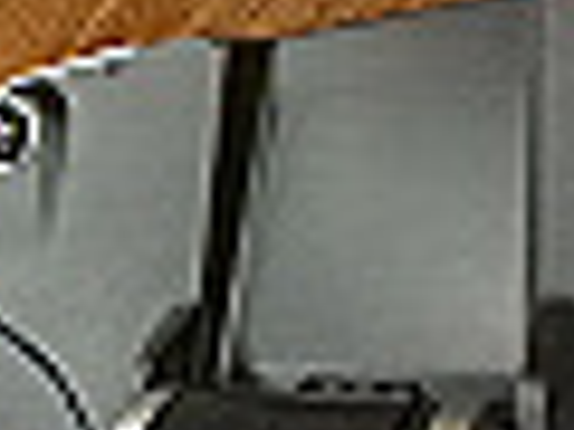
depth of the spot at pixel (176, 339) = 0.514 meters.
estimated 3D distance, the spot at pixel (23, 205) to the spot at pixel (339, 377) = 0.264 meters.
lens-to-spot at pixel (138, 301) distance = 0.538 meters.
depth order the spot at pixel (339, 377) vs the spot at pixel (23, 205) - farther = The spot at pixel (23, 205).
